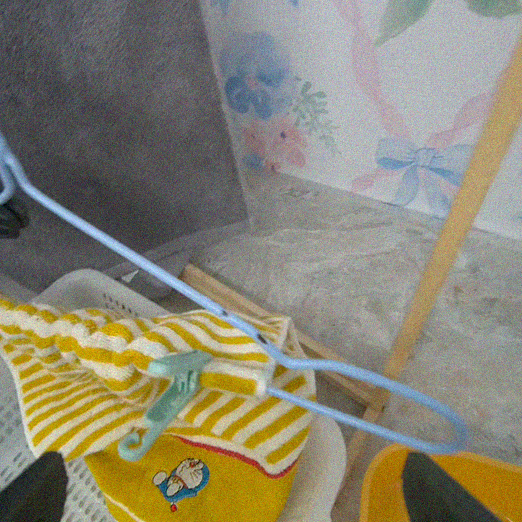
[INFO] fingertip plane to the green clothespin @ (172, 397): 3.1 inches.
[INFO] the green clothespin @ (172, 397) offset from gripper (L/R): 1.4 inches left.
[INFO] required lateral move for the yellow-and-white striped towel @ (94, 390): Left.
